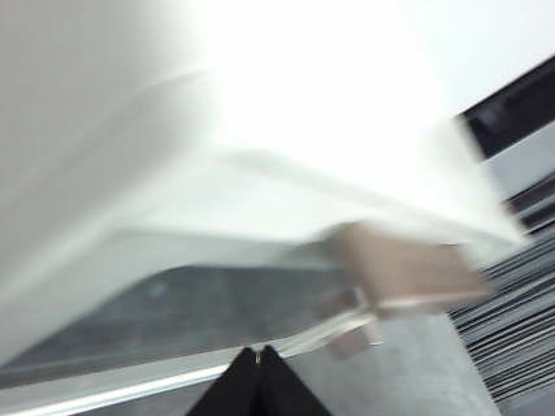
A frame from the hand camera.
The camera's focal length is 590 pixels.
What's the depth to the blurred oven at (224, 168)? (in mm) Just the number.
103
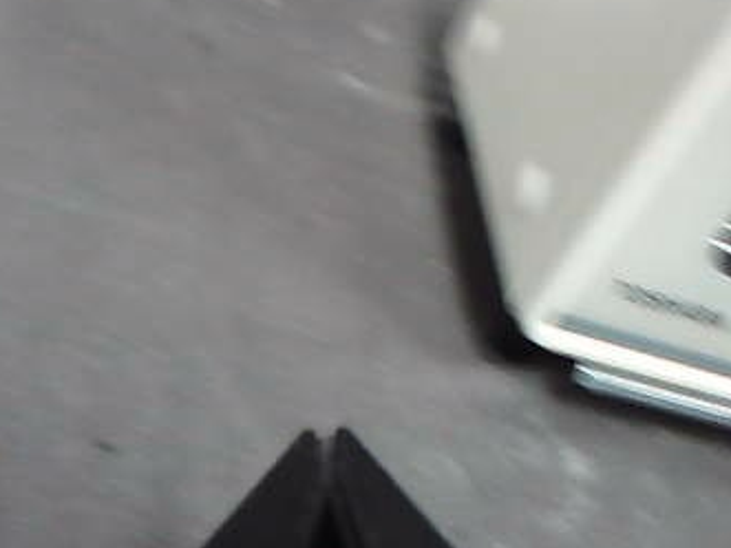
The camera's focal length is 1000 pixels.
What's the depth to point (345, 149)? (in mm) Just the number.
434
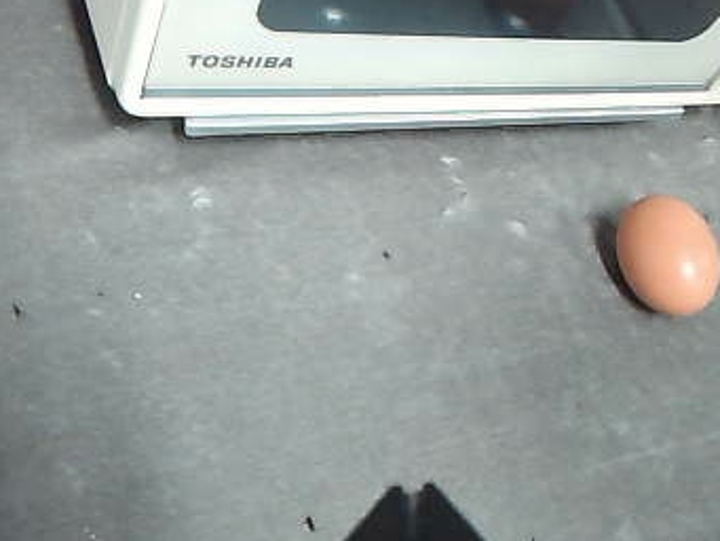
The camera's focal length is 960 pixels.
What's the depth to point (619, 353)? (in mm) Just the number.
427
